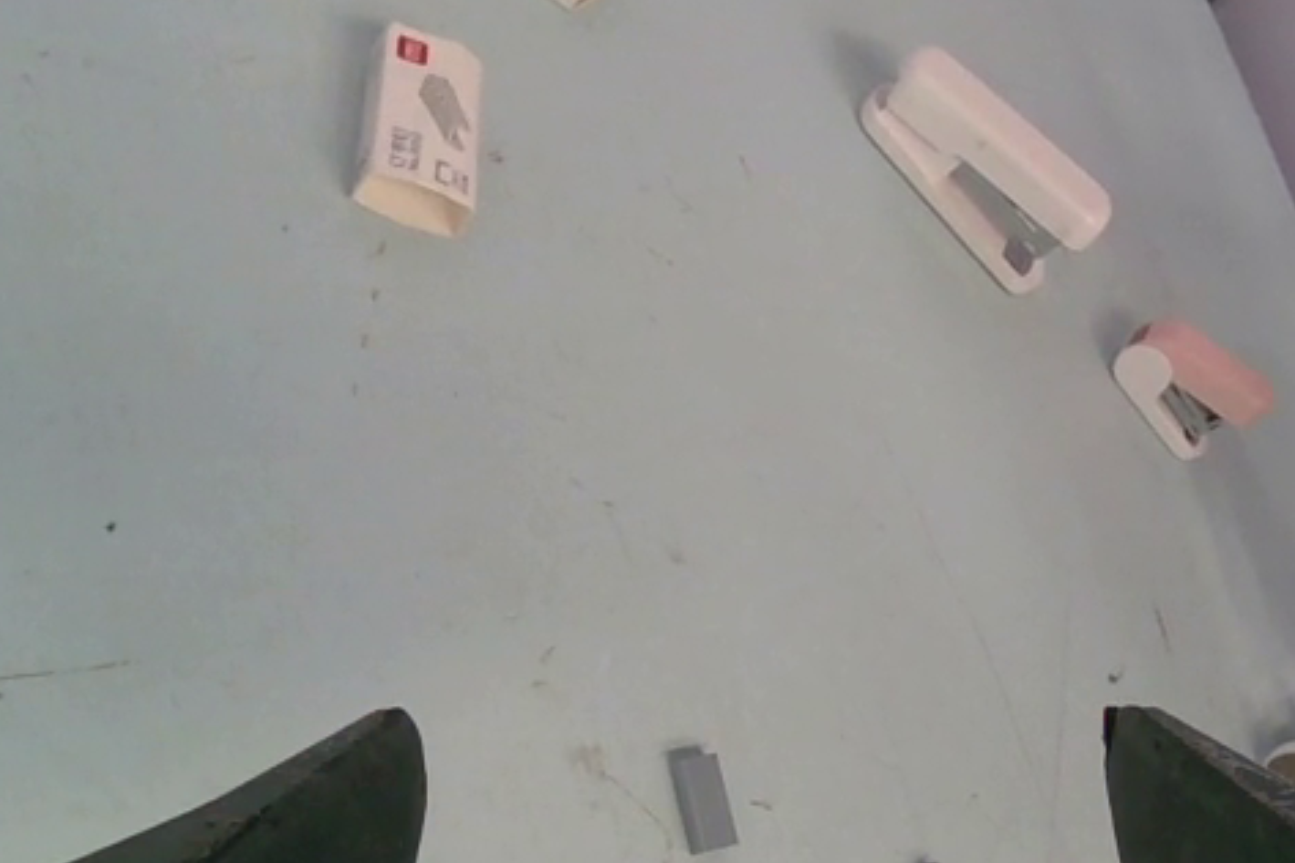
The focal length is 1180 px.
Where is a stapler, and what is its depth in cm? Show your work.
Position in the image: (1006, 190)
Edge pixels: (900, 75), (1059, 244)
Size in pixels = sqrt((1059 - 900)^2 + (244 - 75)^2) = 232 px
Real size ≈ 9.5 cm
Distance from the camera = focal length * real size / size in pixels = 1180 * 9.5 / 232 = 48.3 cm
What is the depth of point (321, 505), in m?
0.291
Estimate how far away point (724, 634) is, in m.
0.354
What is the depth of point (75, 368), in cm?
26.6
